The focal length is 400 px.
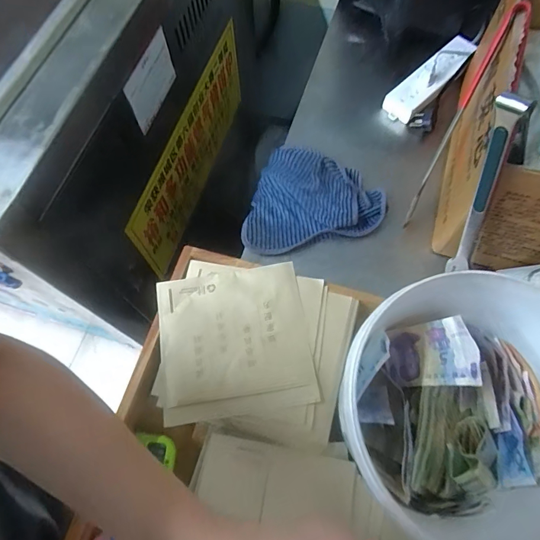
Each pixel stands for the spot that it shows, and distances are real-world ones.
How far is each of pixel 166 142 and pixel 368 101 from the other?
0.398 metres

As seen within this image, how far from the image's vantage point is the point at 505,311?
379 millimetres

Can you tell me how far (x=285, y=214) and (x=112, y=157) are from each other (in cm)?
30.7

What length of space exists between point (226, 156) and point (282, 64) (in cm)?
40.8

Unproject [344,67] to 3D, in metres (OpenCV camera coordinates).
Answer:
(0.135, -0.366, 0.720)

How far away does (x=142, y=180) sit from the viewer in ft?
2.468

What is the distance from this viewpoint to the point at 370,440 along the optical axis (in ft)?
1.370

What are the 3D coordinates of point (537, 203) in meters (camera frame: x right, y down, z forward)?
(0.280, -0.069, 0.415)

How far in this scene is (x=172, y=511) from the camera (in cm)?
24.2

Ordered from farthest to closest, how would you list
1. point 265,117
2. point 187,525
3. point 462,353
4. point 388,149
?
point 265,117 > point 388,149 > point 462,353 > point 187,525

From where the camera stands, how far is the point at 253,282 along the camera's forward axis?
0.491 m

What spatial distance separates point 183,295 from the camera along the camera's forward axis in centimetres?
48.8

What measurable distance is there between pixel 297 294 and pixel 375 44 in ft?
1.733

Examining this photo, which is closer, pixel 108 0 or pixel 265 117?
pixel 108 0

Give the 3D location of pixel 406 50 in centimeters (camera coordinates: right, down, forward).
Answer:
(24.8, -39.8, 72.2)

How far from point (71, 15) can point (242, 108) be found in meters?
0.963

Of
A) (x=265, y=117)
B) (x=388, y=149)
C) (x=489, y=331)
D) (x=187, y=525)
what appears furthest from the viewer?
(x=265, y=117)

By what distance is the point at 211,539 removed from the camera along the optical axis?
0.229 metres

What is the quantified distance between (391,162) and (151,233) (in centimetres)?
49.7

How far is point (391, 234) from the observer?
1.951 ft

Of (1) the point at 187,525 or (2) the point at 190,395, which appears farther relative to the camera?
(2) the point at 190,395

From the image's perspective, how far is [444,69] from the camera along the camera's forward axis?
0.661 meters

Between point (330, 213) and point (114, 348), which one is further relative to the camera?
point (114, 348)
